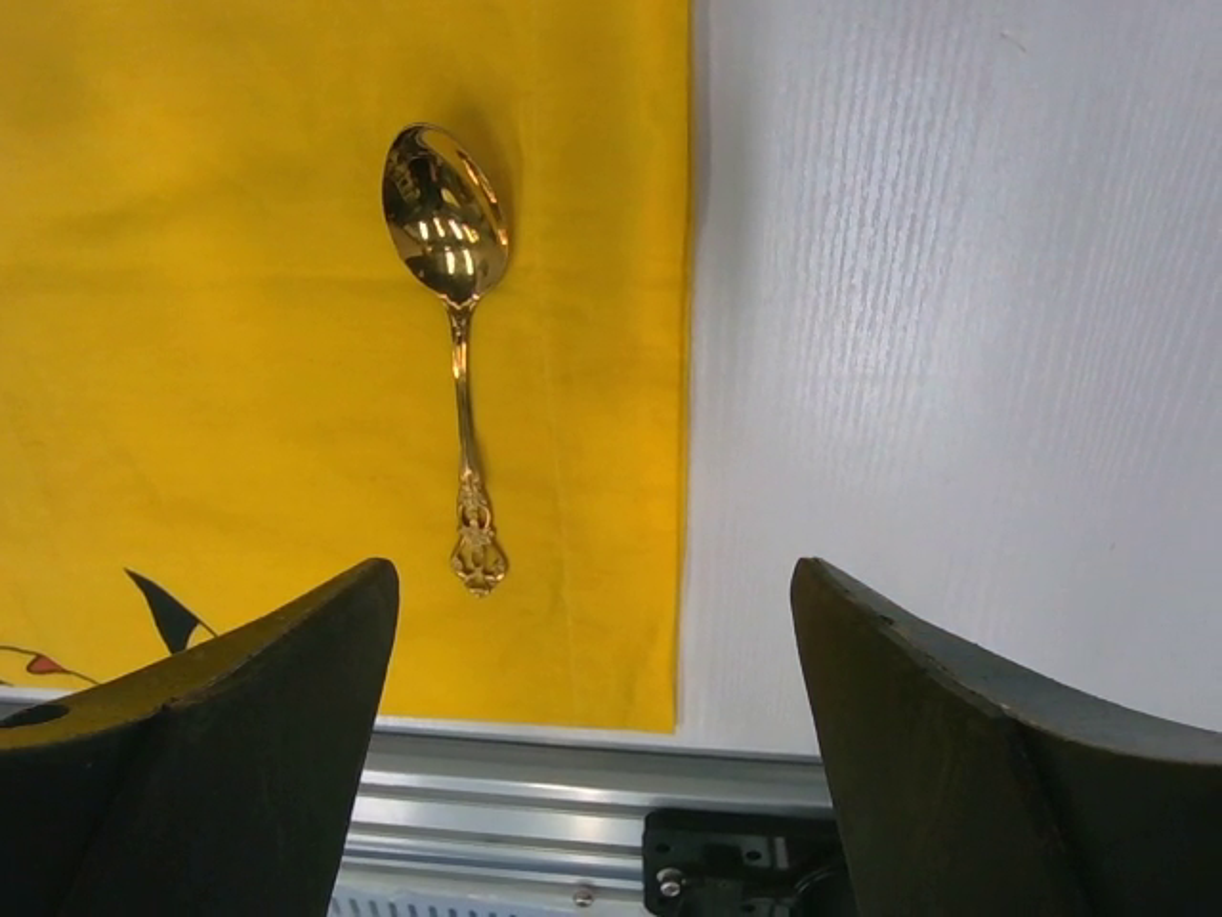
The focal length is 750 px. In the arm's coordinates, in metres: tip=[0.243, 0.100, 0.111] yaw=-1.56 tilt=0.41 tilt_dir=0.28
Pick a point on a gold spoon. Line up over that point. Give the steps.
Gold spoon: at (455, 287)
Spot straight below the gripper: (632, 387)
Offset right in the image: about -0.052 m
Offset up in the image: about 0.033 m
Image right, in the arm's axes = (cos(yaw), sin(yaw)) = (cos(-1.56), sin(-1.56)) = (0.011, -1.000)
Image up, in the arm's axes = (-sin(yaw), cos(yaw)) = (1.000, 0.011)
Move = offset right * image right + offset up * image up = -0.052 * (0.011, -1.000) + 0.033 * (1.000, 0.011) = (0.032, 0.052) m
Target = tip + move = (0.243, 0.100) + (0.032, 0.052) = (0.275, 0.152) m
Distance to move = sqrt(0.032^2 + 0.052^2) = 0.061 m
Already lined up (within 0.02 m)? 0.061 >= 0.02, so no
